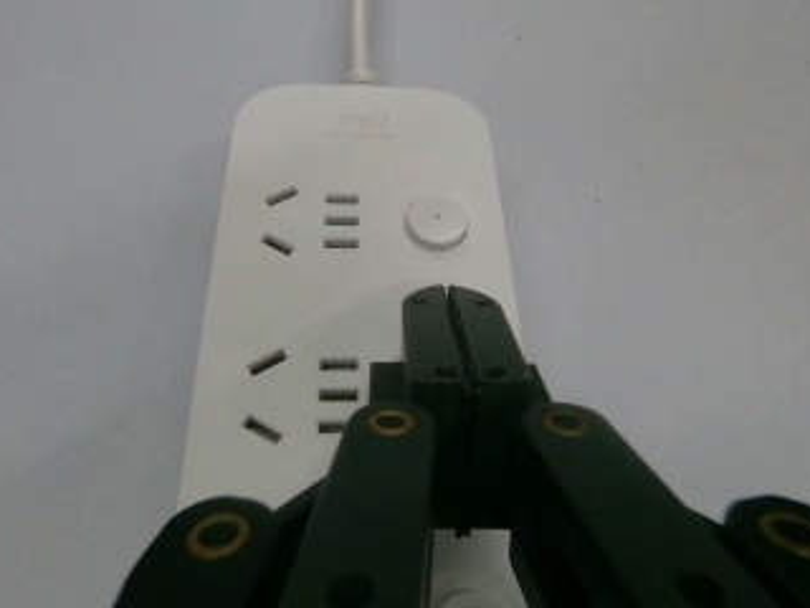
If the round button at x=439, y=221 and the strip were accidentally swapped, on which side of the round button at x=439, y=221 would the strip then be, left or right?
Right.
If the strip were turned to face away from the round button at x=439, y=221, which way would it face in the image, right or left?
Left.
